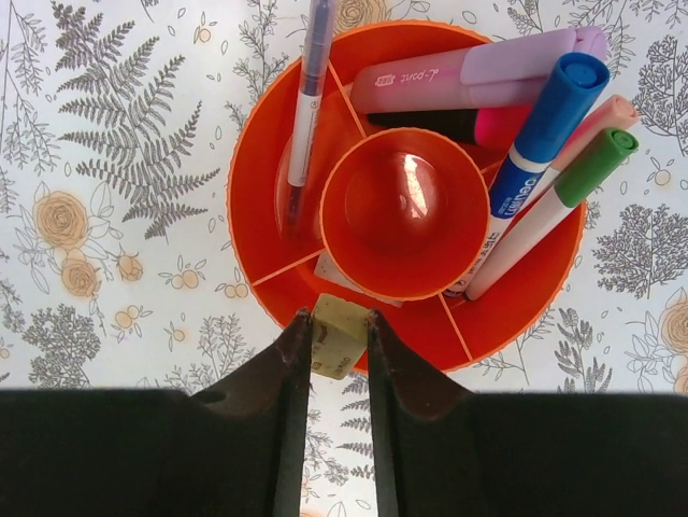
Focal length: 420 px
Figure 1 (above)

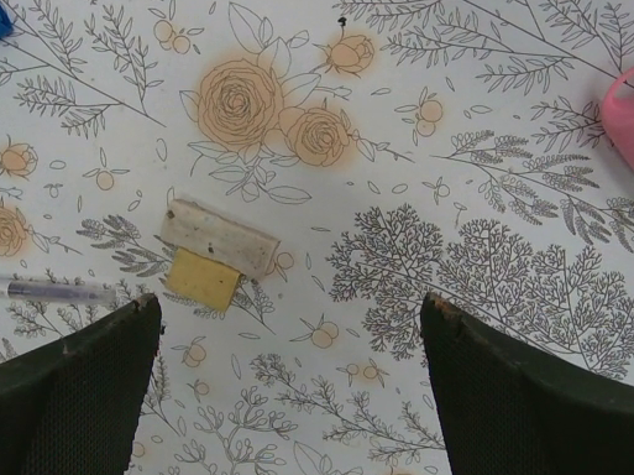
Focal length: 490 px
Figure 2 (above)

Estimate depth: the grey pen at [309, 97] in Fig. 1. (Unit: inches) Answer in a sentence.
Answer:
The image puts the grey pen at [309, 97] in Fig. 1 at a depth of 6.8 in.
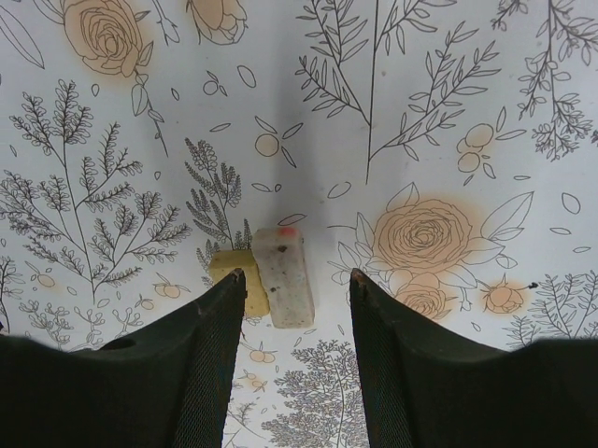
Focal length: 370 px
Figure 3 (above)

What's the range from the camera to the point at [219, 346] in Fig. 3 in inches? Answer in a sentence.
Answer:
The estimated depth of the point at [219, 346] in Fig. 3 from the camera is 4.0 in.
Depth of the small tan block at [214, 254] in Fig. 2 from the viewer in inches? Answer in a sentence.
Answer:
The camera's distance to the small tan block at [214, 254] in Fig. 2 comes out to 9.0 in.
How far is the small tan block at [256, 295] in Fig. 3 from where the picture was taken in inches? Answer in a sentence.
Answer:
Seen from the camera, the small tan block at [256, 295] in Fig. 3 lies at a depth of 6.7 in.
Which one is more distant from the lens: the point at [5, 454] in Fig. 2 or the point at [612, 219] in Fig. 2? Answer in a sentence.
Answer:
When the point at [5, 454] in Fig. 2 and the point at [612, 219] in Fig. 2 are compared by camera distance, the farther is the point at [612, 219] in Fig. 2.
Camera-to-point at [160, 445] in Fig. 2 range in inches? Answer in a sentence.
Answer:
The range from the camera to the point at [160, 445] in Fig. 2 is 10.3 in.
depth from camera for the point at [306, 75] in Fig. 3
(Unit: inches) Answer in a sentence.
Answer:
Along the camera's viewing axis, the point at [306, 75] in Fig. 3 is 4.9 in out.
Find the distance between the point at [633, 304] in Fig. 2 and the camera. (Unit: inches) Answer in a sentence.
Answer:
Seen from the camera, the point at [633, 304] in Fig. 2 lies at a depth of 9.2 in.
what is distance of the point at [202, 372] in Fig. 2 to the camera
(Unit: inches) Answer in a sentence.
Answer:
From the lens, the point at [202, 372] in Fig. 2 is about 9.9 in away.
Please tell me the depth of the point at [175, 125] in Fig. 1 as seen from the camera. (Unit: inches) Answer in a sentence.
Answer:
The depth of the point at [175, 125] in Fig. 1 is 10.7 in.
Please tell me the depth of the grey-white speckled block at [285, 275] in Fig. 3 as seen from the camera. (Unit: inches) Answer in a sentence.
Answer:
The z-distance from the camera to the grey-white speckled block at [285, 275] in Fig. 3 is 6.4 in.
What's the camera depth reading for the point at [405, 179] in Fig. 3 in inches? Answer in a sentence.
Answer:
The point at [405, 179] in Fig. 3 is at a depth of 5.6 in.
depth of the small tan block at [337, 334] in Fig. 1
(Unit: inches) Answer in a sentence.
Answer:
Seen from the camera, the small tan block at [337, 334] in Fig. 1 lies at a depth of 5.8 in.
